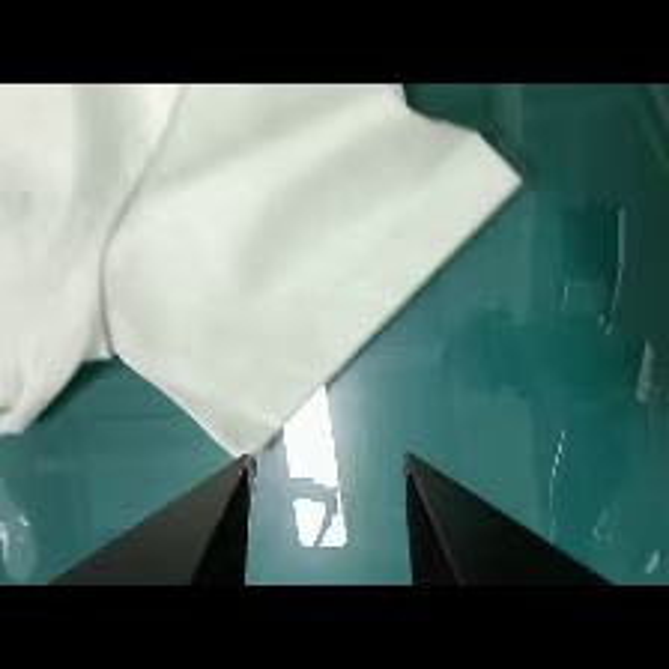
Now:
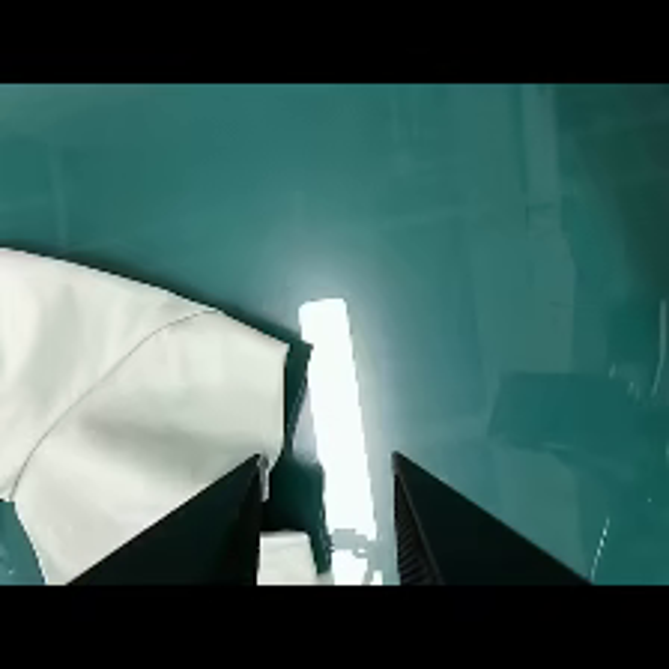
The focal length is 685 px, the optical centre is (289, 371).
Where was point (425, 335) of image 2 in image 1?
[387, 364]
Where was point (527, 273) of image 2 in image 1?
[495, 304]
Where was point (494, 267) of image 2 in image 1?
[461, 296]
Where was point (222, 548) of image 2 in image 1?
on the gripper
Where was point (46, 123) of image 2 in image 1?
out of view
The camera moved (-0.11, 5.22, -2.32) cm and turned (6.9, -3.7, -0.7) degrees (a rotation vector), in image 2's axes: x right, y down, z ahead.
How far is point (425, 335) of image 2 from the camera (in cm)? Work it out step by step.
In image 1: (387, 364)
Lens distortion: small
Corrected for the turn = (387, 364) rotated by (-6.9, 3.7, 0.7) degrees = (433, 449)
Disparity in y = 449 - 335 = 114 px
Pixels from centre = 449 - 371 = 78 px
Depth = (focal length × move down - pixels from centre × move ahead) / disparity = (685 × 5.22 - 78 × (-2.32)) / 114 = (3575.7 - (-180.96)) / 114 = 3756.66 / 114 = 33.0 cm
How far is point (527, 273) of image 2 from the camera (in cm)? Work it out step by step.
In image 1: (495, 304)
Lens distortion: small
Corrected for the turn = (495, 304) rotated by (-6.9, 3.7, 0.7) degrees = (544, 389)
Disparity in y = 389 - 273 = 116 px
Pixels from centre = 389 - 371 = 18 px
Depth = (focal length × move down - pixels from centre × move ahead) / disparity = (685 × 5.22 - 18 × (-2.32)) / 116 = (3575.7 - (-41.76)) / 116 = 3617.46 / 116 = 31.2 cm
